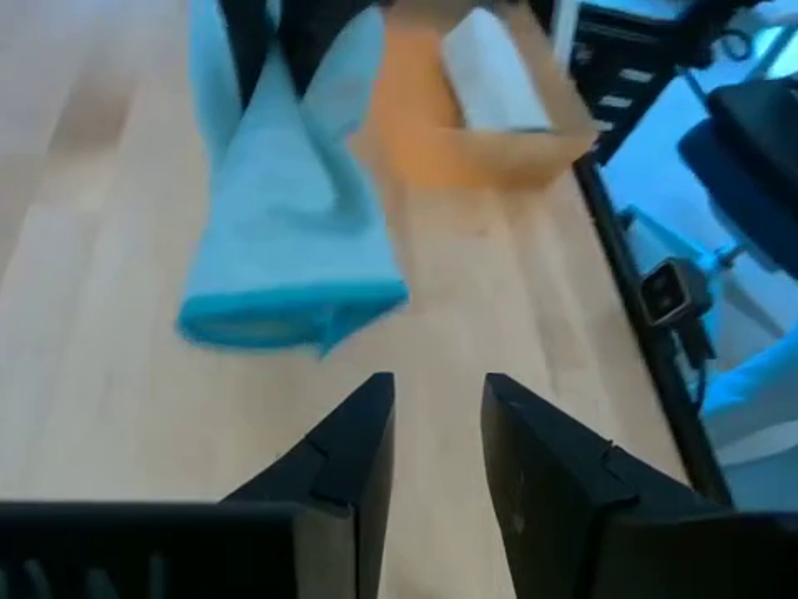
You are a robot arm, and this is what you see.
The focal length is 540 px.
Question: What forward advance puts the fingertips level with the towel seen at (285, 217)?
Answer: 10.9cm

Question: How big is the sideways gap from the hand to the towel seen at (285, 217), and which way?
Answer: left 5.1cm

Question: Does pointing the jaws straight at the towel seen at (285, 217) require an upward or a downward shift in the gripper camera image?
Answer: up

